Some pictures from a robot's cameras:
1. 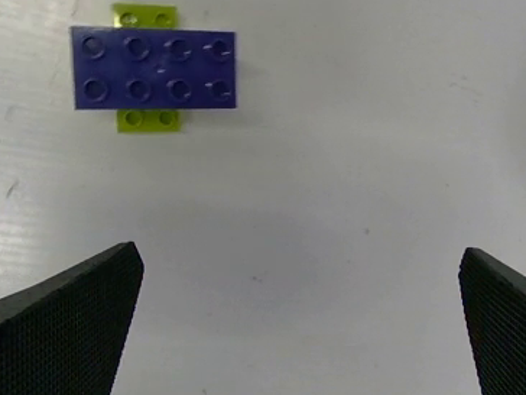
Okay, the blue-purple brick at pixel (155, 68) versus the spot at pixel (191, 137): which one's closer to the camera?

The blue-purple brick at pixel (155, 68).

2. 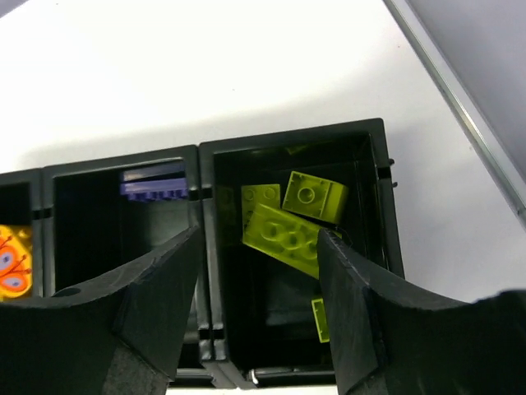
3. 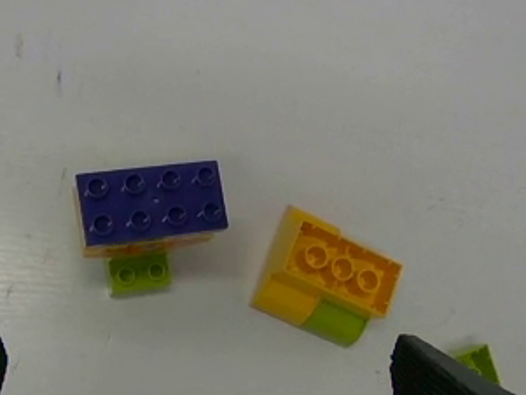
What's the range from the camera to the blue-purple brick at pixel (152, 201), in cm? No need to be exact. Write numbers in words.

Twenty-nine centimetres.

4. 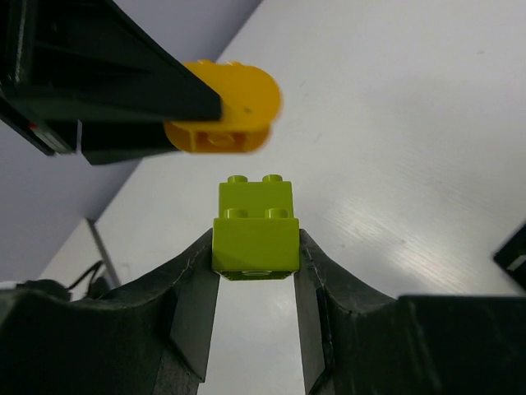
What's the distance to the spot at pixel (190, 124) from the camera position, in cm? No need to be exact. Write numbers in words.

Fifteen centimetres.

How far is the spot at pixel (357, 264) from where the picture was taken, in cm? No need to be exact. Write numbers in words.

Thirty-four centimetres.

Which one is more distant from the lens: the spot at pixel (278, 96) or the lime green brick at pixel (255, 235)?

The spot at pixel (278, 96).

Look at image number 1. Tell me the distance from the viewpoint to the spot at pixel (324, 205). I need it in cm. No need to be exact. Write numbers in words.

Thirty-five centimetres.

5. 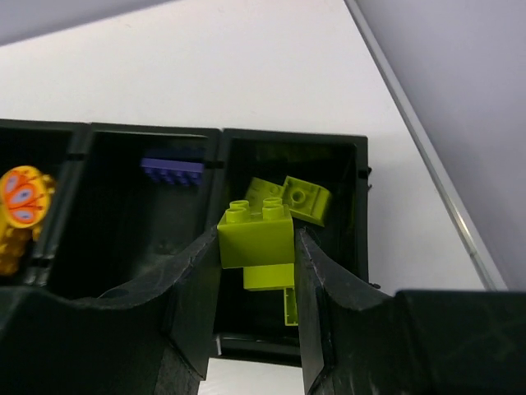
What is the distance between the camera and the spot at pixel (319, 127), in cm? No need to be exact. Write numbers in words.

Thirty-five centimetres.

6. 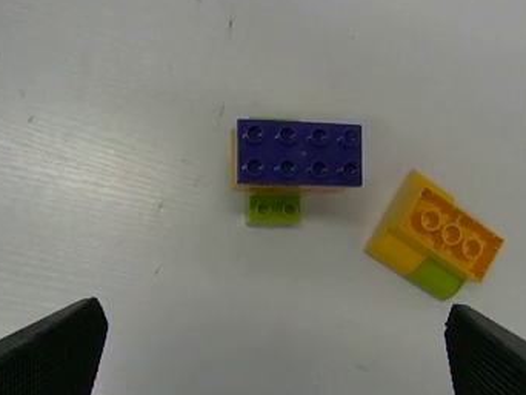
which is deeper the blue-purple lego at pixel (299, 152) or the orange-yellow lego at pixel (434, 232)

The orange-yellow lego.

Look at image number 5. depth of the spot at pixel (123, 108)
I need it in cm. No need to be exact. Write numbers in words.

Thirty-eight centimetres.

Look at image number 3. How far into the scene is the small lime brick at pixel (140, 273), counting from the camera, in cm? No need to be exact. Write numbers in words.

Thirty-five centimetres.

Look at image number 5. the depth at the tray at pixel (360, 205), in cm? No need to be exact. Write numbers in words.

Twenty-four centimetres.

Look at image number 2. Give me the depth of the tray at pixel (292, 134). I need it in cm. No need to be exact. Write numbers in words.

Twenty-one centimetres.

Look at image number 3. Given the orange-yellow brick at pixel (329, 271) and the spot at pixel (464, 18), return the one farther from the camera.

The spot at pixel (464, 18).

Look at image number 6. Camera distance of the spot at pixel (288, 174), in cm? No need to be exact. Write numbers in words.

Twenty-nine centimetres.

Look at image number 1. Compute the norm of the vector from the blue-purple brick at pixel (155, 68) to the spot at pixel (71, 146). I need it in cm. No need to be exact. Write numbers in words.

Ten centimetres.

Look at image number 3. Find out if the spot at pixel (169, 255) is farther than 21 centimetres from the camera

Yes.

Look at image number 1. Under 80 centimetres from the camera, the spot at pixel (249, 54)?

Yes.

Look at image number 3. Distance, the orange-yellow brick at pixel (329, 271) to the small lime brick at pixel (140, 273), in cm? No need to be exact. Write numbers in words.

Ten centimetres.

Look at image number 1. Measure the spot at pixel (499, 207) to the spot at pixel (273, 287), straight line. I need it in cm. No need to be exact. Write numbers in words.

Seventeen centimetres.

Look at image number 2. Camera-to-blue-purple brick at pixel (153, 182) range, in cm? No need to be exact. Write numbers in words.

Twenty-six centimetres.

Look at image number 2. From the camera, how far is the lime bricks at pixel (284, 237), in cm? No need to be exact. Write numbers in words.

Twenty-three centimetres.

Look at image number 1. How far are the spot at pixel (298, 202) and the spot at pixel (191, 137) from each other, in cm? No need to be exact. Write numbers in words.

Eight centimetres.

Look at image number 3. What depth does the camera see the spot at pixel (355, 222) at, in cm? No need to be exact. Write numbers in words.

Forty-two centimetres.

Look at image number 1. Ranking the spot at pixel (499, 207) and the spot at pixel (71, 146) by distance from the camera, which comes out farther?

The spot at pixel (499, 207).

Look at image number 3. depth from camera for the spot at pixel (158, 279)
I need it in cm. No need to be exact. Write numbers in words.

Thirty-five centimetres.

